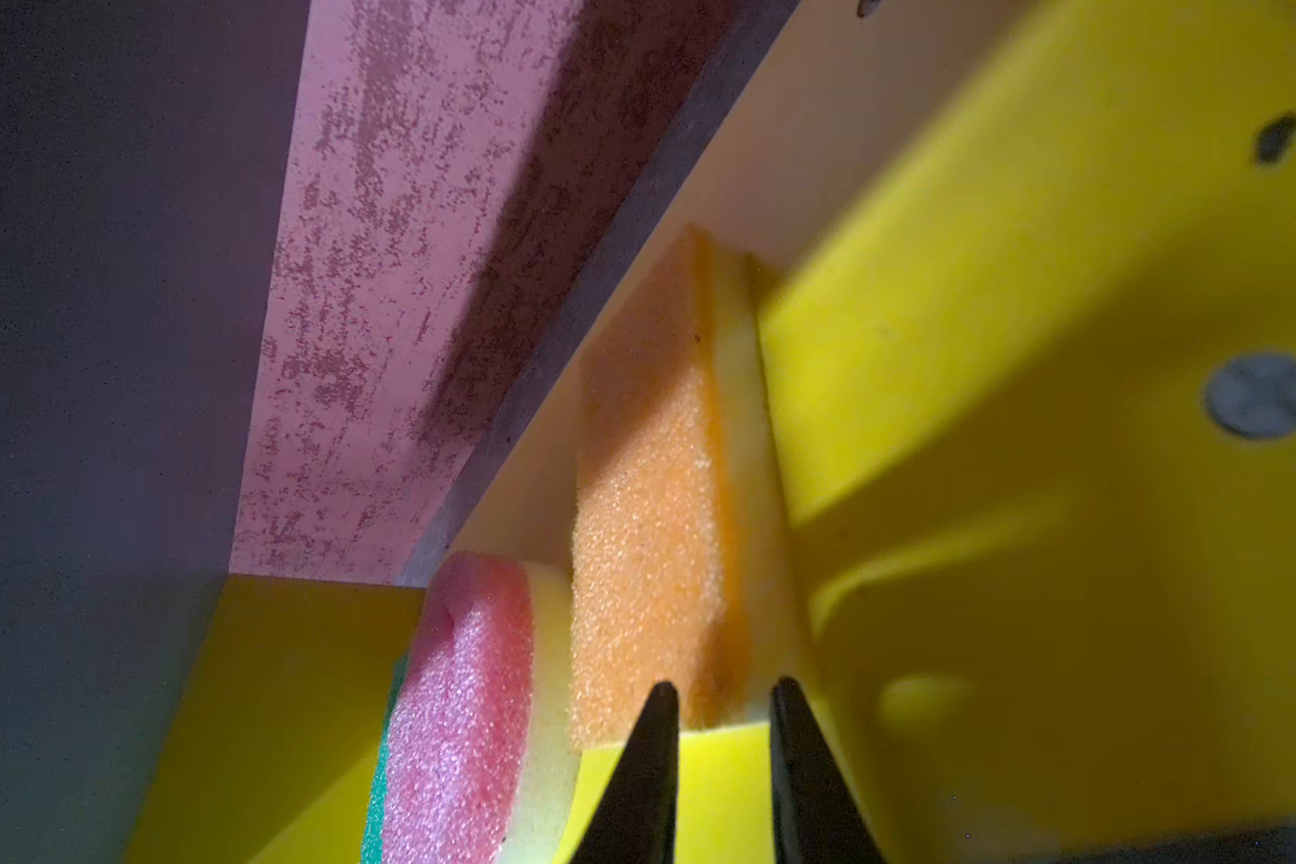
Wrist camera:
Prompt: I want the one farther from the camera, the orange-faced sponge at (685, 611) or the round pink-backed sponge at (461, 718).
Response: round pink-backed sponge

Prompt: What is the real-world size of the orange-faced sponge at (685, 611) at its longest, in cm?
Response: 11.2

